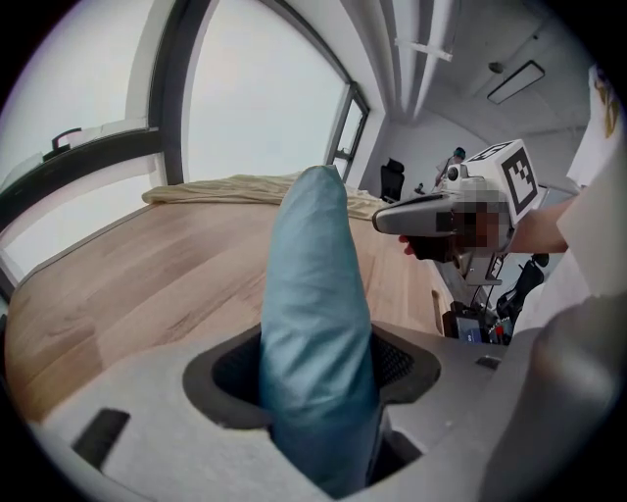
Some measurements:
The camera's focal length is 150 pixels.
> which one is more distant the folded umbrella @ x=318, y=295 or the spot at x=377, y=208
spot at x=377, y=208
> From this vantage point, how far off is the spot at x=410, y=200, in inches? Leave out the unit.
5.7
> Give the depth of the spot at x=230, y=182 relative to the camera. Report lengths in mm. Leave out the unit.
427
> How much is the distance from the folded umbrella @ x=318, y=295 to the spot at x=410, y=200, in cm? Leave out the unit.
14.8
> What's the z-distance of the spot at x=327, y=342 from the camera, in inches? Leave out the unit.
3.1
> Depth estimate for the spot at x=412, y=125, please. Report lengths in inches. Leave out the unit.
83.1
